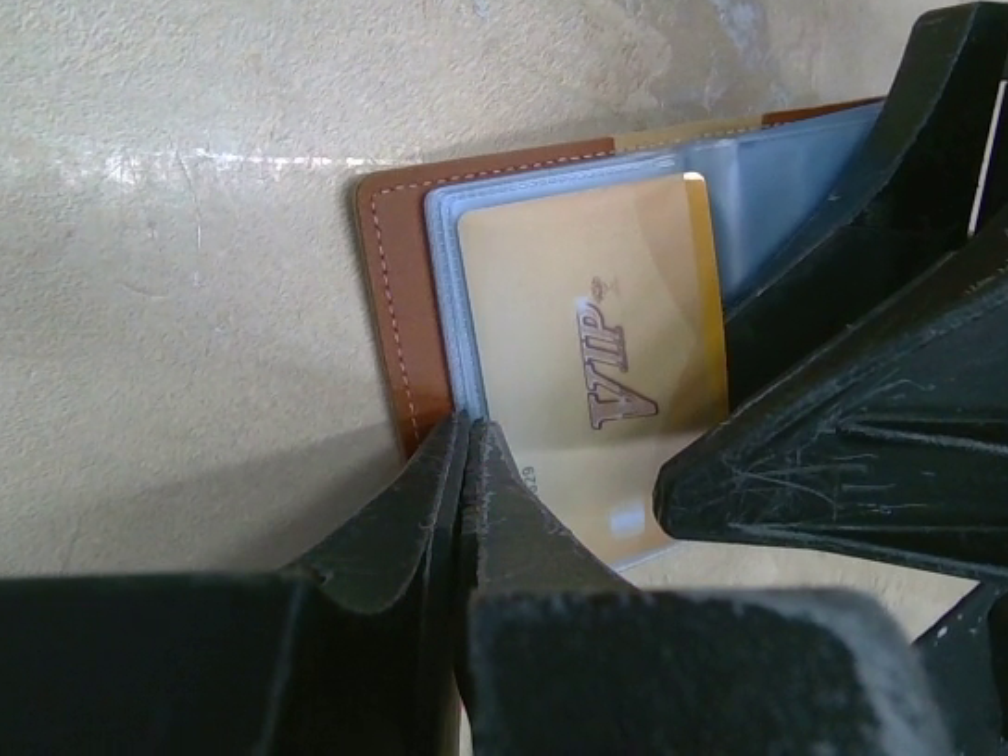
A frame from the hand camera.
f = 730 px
Question: What's the real length of the gold card, longest dimension? No need to be exact. Spell it out.
Answer: Eighty-one millimetres.

Question: Tell me the distance from the camera to the gold card. No need to be exact. Spell it out.
Answer: One hundred forty-six millimetres.

Question: How wide do my fingers need to spread to hold the gold card? No need to be exact. Spell it out.
Answer: Fifty-three millimetres.

